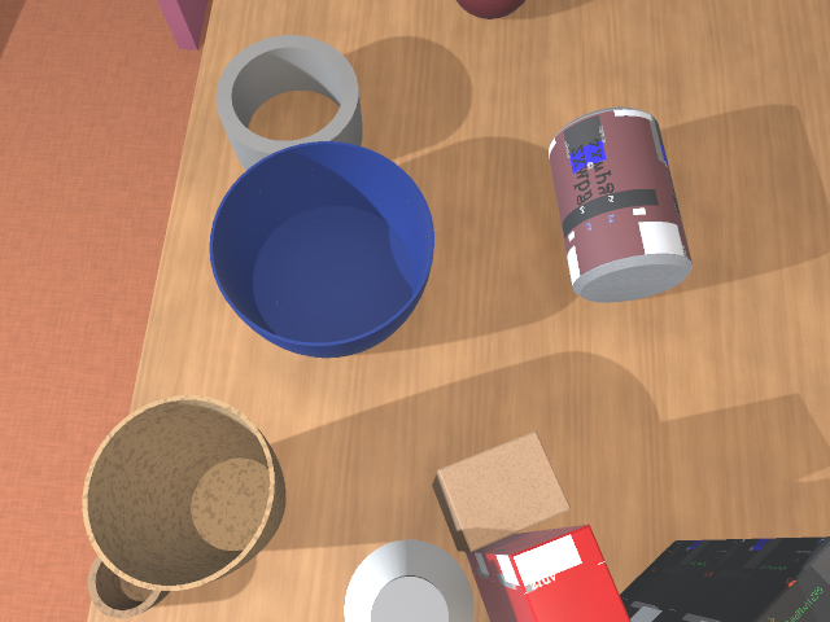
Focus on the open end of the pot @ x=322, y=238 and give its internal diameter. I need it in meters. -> 0.132
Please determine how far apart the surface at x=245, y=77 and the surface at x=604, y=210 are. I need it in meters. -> 0.265
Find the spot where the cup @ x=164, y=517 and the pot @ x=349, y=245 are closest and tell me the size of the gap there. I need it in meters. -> 0.052
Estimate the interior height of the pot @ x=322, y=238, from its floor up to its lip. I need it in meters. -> 0.063
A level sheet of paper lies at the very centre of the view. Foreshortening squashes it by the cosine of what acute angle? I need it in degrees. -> 19
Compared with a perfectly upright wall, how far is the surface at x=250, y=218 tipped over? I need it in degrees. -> 11
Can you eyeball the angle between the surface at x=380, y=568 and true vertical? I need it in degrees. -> 27
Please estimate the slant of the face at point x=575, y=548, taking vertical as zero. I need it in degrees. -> 90
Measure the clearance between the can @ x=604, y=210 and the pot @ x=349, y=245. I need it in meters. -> 0.089
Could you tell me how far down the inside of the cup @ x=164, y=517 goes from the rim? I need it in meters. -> 0.112
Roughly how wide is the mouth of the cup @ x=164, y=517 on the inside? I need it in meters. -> 0.083
